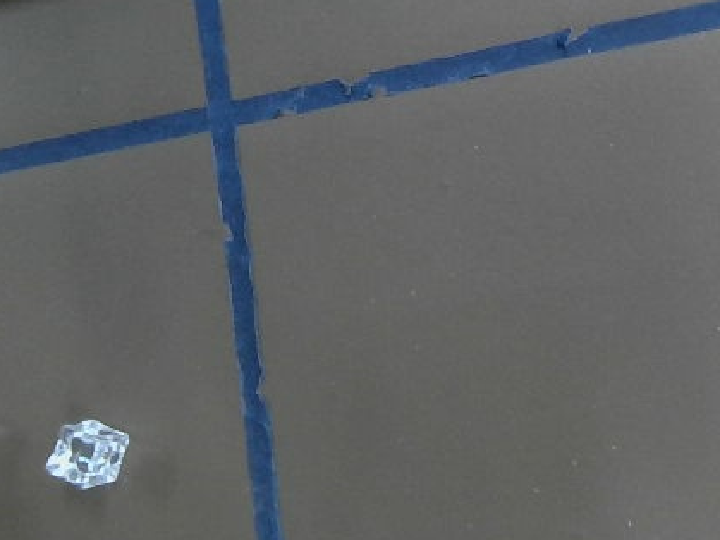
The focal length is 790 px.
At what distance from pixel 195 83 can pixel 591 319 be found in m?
0.172

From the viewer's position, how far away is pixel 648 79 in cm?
26.6

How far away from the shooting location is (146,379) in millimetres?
305

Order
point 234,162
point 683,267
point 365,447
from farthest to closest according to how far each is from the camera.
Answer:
1. point 234,162
2. point 365,447
3. point 683,267

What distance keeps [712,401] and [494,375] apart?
2.85 inches

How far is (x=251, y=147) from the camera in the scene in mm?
301

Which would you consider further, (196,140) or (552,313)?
(196,140)

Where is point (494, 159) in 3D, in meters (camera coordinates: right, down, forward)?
(0.047, -0.039, 0.277)

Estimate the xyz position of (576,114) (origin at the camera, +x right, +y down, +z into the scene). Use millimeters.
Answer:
(75, -54, 271)

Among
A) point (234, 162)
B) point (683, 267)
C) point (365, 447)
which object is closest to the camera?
point (683, 267)

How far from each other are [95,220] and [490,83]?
159 millimetres

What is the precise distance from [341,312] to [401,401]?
3.8 cm

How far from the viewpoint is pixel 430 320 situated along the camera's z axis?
0.916 ft

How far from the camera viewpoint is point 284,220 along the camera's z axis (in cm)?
29.6

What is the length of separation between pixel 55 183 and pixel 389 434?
163mm

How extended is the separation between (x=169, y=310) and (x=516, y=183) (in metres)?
0.137

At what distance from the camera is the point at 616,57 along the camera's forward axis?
269 mm

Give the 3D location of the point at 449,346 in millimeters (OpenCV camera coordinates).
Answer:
(31, 27, 277)

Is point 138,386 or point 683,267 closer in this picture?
point 683,267

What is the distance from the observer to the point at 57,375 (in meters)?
0.314

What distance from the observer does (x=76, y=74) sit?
322 mm

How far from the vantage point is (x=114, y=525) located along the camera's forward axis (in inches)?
11.95

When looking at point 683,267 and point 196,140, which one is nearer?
point 683,267
